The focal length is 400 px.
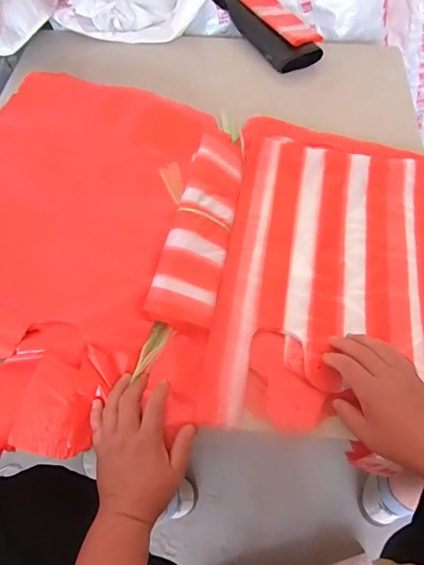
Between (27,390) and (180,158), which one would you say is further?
(180,158)

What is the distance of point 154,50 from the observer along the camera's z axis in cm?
81.4

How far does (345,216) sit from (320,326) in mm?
194

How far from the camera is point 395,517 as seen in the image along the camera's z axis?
73.6 centimetres

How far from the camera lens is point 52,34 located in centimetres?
82.2

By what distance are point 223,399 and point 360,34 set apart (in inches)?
33.03

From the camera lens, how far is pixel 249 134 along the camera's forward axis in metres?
0.649

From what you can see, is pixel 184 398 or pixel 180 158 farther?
pixel 180 158

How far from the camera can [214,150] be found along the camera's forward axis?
0.603 meters

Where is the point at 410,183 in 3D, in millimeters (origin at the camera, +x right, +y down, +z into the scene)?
(314, -156, 617)

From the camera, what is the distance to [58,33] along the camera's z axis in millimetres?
824

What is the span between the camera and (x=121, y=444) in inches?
17.33

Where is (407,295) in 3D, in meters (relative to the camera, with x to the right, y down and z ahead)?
(0.271, 0.018, 0.544)

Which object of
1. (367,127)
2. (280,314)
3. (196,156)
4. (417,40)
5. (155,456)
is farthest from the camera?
(417,40)

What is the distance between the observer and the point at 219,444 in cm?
83.6

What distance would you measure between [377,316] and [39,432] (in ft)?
1.440

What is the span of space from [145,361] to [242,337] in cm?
12.7

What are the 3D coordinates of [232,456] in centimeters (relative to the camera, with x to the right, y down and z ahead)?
(4.3, 36.1, 82.4)

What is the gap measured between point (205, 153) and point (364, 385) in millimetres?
390

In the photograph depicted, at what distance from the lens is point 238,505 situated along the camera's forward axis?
0.791 metres

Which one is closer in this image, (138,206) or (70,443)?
(70,443)

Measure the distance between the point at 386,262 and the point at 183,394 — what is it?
1.118ft

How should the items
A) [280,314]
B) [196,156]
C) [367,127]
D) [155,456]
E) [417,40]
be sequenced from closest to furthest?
[155,456] → [280,314] → [196,156] → [367,127] → [417,40]
